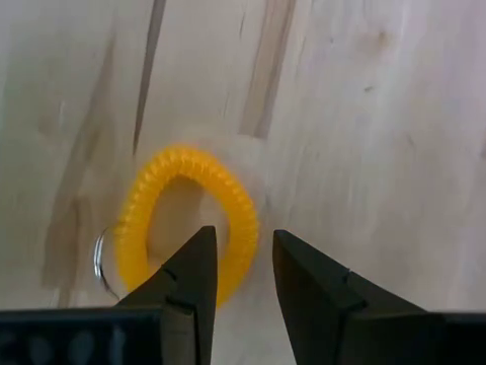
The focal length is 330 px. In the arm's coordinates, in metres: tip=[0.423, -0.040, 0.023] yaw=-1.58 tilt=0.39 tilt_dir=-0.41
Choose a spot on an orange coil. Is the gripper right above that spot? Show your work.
Orange coil: at (244, 228)
Where the gripper would land: (245, 240)
Error right in the picture ≈ 0.000 m
Error up in the picture ≈ 0.004 m
Picture right, in the arm's axes = (cos(yaw), sin(yaw)) = (cos(-1.58), sin(-1.58)) = (-0.009, -1.000)
Picture up, in the arm's axes = (-sin(yaw), cos(yaw)) = (1.000, -0.009)
Move = error right * picture right + error up * picture up = 0.000 * (-0.009, -1.000) + 0.004 * (1.000, -0.009) = (0.004, 0.000) m
Goal = tip + move = (0.423, -0.040) + (0.004, 0.000) = (0.427, -0.040) m
Length of the move = sqrt(0.004^2 + 0.000^2) = 0.004 m
Lined up (within 0.02 m)? 0.004 < 0.02, so yes
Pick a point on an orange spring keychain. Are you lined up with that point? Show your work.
Orange spring keychain: at (186, 157)
Where the gripper would land: (245, 240)
Error right in the picture ≈ -0.020 m
Error up in the picture ≈ 0.029 m
Picture right, in the arm's axes = (cos(yaw), sin(yaw)) = (cos(-1.58), sin(-1.58)) = (-0.009, -1.000)
Picture up, in the arm's axes = (-sin(yaw), cos(yaw)) = (1.000, -0.009)
Move = error right * picture right + error up * picture up = -0.020 * (-0.009, -1.000) + 0.029 * (1.000, -0.009) = (0.029, 0.020) m
Goal = tip + move = (0.423, -0.040) + (0.029, 0.020) = (0.452, -0.020) m
Length of the move = sqrt(0.029^2 + 0.020^2) = 0.035 m
Lined up (within 0.02 m)? 0.035 >= 0.02, so no
